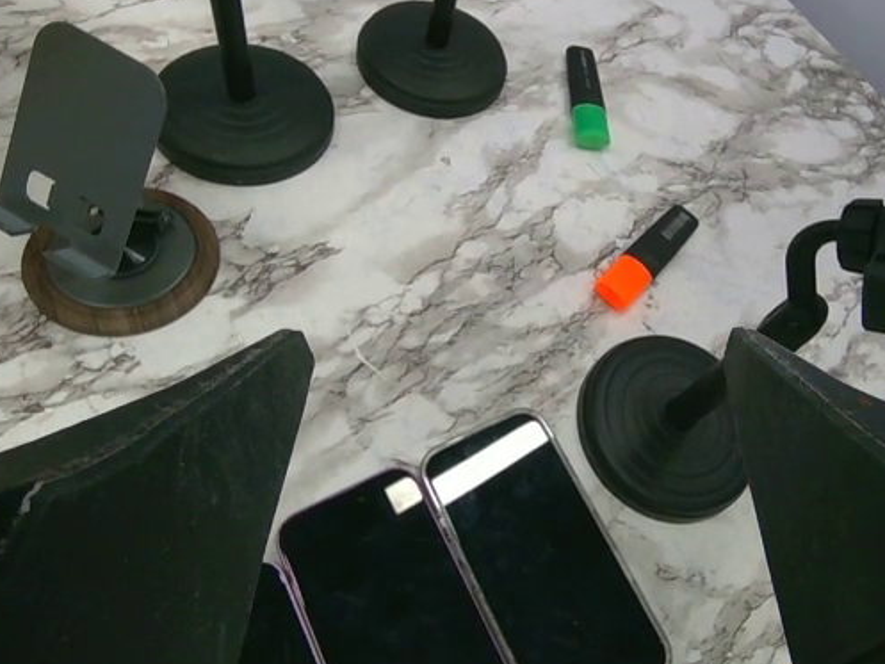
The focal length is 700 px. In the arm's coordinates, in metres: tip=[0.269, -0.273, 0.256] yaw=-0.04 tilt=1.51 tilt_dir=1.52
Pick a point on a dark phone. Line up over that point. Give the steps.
Dark phone: pixel (568, 613)
Going straight down, the gripper lands at: (391, 576)
Gap right in the picture ≈ 0.088 m
Gap up in the picture ≈ -0.010 m
Picture right, in the arm's axes = (cos(yaw), sin(yaw)) = (cos(-0.04), sin(-0.04)) = (0.999, -0.040)
Picture up, in the arm's axes = (-sin(yaw), cos(yaw)) = (0.040, 0.999)
Move = gap right · picture right + gap up · picture up = 0.088 · (0.999, -0.040) + (-0.010) · (0.040, 0.999) = (0.088, -0.014) m
Target = tip + move = (0.269, -0.273) + (0.088, -0.014) = (0.357, -0.287) m
Distance to move = √(0.088² + (-0.014)²) = 0.089 m
Lined up already (within 0.02 m)? 0.089 ≥ 0.02, so no
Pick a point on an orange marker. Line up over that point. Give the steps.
Orange marker: pixel (624, 283)
Going straight down, the gripper lands at: (391, 576)
Gap right in the picture ≈ 0.124 m
Gap up in the picture ≈ 0.182 m
Picture right, in the arm's axes = (cos(yaw), sin(yaw)) = (cos(-0.04), sin(-0.04)) = (0.999, -0.040)
Picture up, in the arm's axes = (-sin(yaw), cos(yaw)) = (0.040, 0.999)
Move = gap right · picture right + gap up · picture up = 0.124 · (0.999, -0.040) + 0.182 · (0.040, 0.999) = (0.131, 0.177) m
Target = tip + move = (0.269, -0.273) + (0.131, 0.177) = (0.400, -0.096) m
Distance to move = √(0.131² + 0.177²) = 0.220 m
Lined up already (within 0.02 m)? 0.220 ≥ 0.02, so no
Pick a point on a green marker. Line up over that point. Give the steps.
Green marker: pixel (588, 111)
Going straight down, the gripper lands at: (391, 576)
Gap right in the picture ≈ 0.102 m
Gap up in the picture ≈ 0.332 m
Picture right, in the arm's axes = (cos(yaw), sin(yaw)) = (cos(-0.04), sin(-0.04)) = (0.999, -0.040)
Picture up, in the arm's axes = (-sin(yaw), cos(yaw)) = (0.040, 0.999)
Move = gap right · picture right + gap up · picture up = 0.102 · (0.999, -0.040) + 0.332 · (0.040, 0.999) = (0.115, 0.328) m
Target = tip + move = (0.269, -0.273) + (0.115, 0.328) = (0.384, 0.055) m
Distance to move = √(0.115² + 0.328²) = 0.348 m
Lined up already (within 0.02 m)? 0.348 ≥ 0.02, so no
